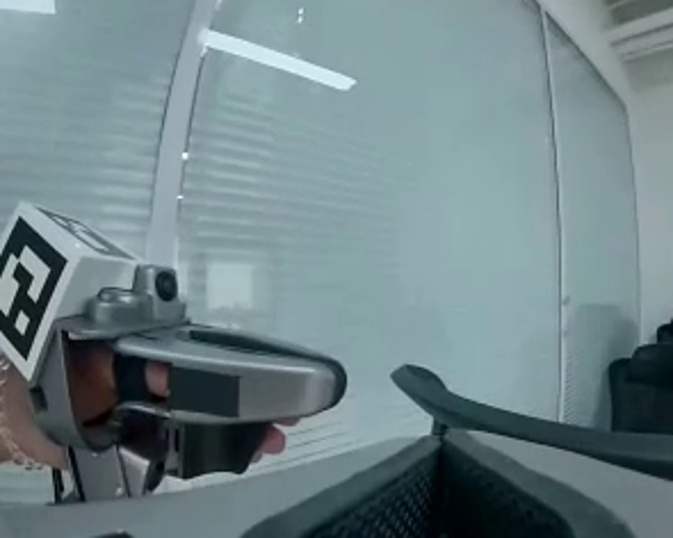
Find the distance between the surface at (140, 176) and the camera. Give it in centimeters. 49 cm
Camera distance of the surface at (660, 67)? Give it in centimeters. 136 cm
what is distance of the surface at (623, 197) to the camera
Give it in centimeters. 139 cm
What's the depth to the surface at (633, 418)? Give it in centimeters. 100 cm
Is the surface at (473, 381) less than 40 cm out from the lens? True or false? false
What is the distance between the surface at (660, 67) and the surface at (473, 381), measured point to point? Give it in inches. 95 in
